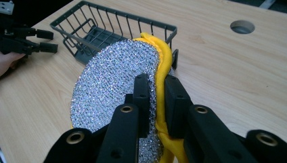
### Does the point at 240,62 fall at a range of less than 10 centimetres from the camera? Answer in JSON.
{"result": false}

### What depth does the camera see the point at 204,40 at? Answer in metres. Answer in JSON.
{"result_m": 0.332}

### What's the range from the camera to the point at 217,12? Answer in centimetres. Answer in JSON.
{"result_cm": 37.6}

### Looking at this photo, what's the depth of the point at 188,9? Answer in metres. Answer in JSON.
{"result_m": 0.401}

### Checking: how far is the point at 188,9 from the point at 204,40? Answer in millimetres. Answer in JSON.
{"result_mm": 125}

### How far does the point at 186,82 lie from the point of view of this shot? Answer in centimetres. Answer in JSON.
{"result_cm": 28.2}

